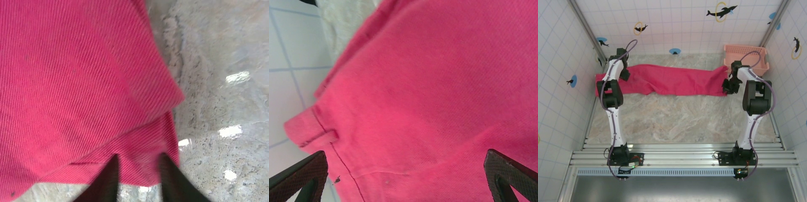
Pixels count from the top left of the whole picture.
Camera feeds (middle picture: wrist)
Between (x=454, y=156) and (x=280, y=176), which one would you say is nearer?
(x=280, y=176)

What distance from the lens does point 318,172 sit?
0.086 metres

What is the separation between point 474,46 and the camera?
104 mm

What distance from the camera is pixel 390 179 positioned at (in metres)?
0.186

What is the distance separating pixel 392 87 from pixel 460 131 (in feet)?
0.214

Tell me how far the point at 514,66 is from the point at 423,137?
85mm

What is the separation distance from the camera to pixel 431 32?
0.113 meters

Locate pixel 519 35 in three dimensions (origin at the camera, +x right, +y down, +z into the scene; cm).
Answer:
(6.8, -3.9, 9.5)

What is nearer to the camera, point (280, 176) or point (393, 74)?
point (280, 176)

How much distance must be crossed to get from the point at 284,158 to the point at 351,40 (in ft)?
0.564

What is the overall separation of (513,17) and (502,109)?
0.184 feet

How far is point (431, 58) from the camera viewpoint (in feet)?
0.391

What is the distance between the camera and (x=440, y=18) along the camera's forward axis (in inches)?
4.26

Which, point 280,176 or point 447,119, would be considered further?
point 447,119

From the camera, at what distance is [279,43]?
0.209m

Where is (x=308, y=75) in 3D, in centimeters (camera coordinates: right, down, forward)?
(-13.6, -3.8, 23.6)

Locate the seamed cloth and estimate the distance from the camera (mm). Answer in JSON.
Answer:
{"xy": [428, 84], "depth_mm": 127}

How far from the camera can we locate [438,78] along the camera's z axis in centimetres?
12.2
